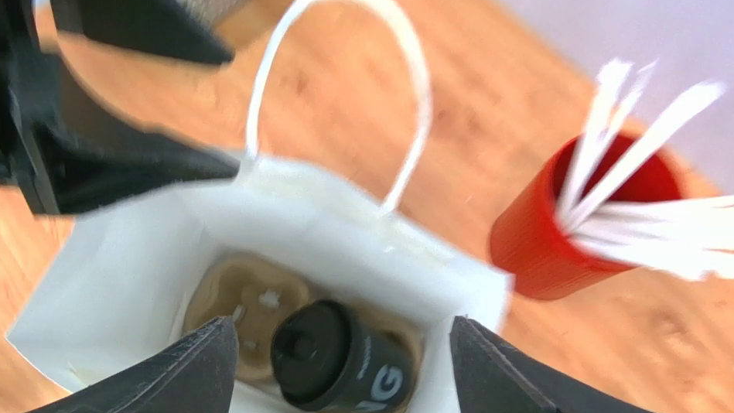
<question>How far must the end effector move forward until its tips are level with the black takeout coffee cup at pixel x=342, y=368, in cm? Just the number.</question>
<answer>9.6</answer>
